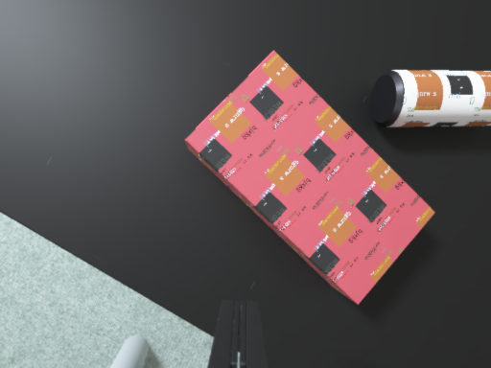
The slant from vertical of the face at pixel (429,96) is 78°.
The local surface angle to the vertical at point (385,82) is 0°.
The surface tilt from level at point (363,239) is 0°.
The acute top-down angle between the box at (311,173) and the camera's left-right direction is 43°.
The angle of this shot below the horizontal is 82°.
